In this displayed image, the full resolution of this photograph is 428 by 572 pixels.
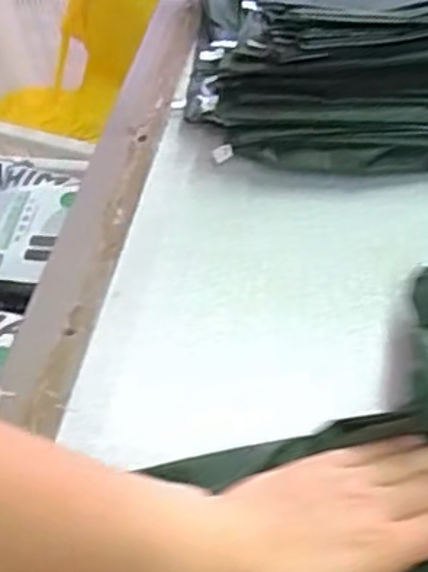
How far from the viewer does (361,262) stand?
514 millimetres

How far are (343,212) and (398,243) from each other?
47mm

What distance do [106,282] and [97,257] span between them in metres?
0.02

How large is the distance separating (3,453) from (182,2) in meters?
0.55

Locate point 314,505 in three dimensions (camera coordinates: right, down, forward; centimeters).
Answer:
(4.7, 10.3, 37.9)

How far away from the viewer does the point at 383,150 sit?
21.56 inches

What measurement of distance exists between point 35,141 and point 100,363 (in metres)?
0.91

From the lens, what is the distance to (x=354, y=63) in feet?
1.77

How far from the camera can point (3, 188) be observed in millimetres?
1213

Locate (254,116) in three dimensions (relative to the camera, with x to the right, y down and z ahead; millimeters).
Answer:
(28, -118, 560)

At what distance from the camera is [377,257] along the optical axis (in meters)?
0.52

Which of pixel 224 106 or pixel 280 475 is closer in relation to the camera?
pixel 280 475

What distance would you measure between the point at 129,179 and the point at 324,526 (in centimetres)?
31.5

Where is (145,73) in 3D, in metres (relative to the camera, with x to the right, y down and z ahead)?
(-0.057, -0.181, 0.691)

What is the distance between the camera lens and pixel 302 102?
0.55m

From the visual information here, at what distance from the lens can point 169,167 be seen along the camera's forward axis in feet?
1.96

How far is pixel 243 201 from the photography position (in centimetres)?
56.5

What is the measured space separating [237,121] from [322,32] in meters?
0.08

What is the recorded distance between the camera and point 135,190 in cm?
58.8
